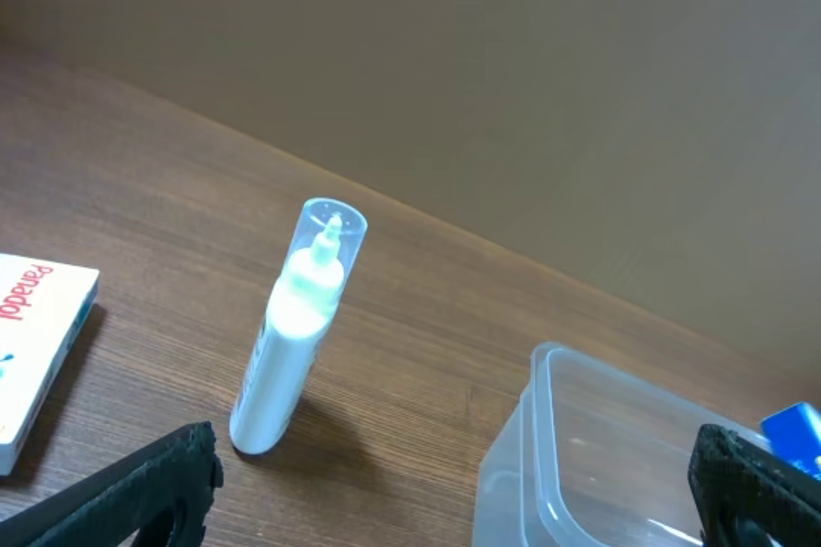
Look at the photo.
[request] If the camera rolled a full turn around its lens axis, which side of the image would the container at (586,462) be on, left or right?
[reply] right
[request] Scanning sideways across the image, starting from which edge, right or left, would the container at (586,462) turn up later?
[reply] left
